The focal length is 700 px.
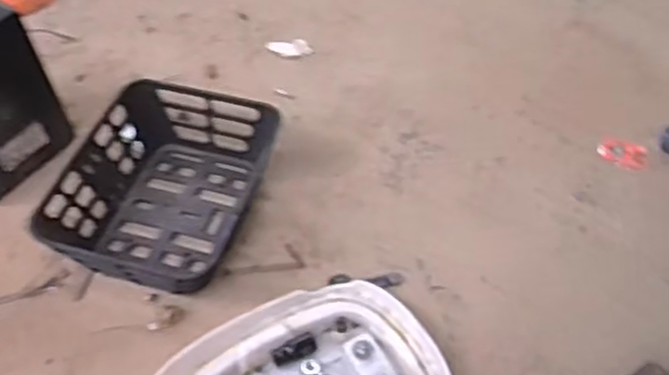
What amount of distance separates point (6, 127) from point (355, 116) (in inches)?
22.17

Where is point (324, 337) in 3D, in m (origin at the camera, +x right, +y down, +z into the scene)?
(-0.013, 0.197, 0.919)

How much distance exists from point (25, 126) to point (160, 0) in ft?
1.71

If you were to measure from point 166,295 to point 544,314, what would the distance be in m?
0.54

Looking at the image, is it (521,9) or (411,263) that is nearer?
(411,263)

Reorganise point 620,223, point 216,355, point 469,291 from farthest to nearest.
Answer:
1. point 620,223
2. point 469,291
3. point 216,355

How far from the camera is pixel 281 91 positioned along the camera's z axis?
128.1 centimetres

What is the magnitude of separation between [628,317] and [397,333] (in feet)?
1.07

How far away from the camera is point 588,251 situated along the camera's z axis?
3.491 feet

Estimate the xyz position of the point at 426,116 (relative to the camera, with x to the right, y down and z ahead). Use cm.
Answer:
(16.4, -12.6, 124.1)

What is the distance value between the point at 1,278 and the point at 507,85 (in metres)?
0.91

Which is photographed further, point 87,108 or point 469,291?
point 87,108

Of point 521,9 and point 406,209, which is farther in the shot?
point 521,9

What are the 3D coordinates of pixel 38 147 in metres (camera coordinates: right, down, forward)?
(-0.477, -0.065, 1.126)

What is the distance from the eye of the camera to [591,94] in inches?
49.36

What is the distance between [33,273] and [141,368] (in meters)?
0.24

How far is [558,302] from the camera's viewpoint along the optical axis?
1.00 meters

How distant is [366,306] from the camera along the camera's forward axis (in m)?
0.95

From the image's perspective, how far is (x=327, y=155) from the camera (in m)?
1.17

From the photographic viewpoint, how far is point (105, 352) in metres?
0.94

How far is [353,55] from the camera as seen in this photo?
4.461ft

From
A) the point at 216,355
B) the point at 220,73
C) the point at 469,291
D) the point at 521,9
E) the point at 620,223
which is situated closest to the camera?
the point at 216,355

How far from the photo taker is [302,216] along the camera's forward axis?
107.9cm
